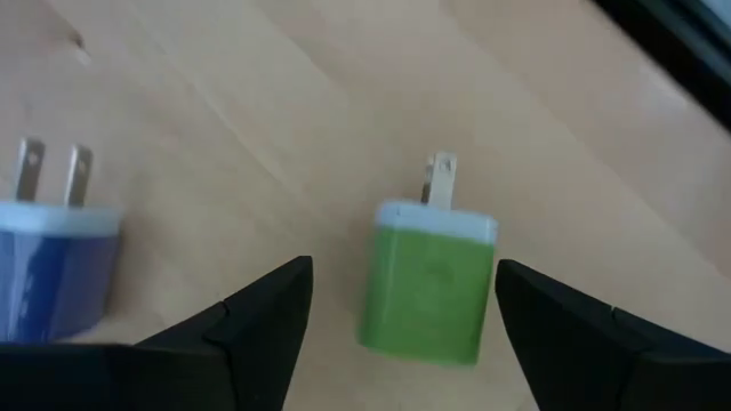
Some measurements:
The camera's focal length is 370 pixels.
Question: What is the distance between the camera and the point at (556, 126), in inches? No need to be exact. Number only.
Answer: 5

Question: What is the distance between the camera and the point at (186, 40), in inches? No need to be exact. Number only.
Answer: 5

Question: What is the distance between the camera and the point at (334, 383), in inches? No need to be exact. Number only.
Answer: 5

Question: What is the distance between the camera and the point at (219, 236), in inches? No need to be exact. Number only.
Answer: 5

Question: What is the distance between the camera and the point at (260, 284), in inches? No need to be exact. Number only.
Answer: 3

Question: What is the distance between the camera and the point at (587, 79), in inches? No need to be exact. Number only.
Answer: 5

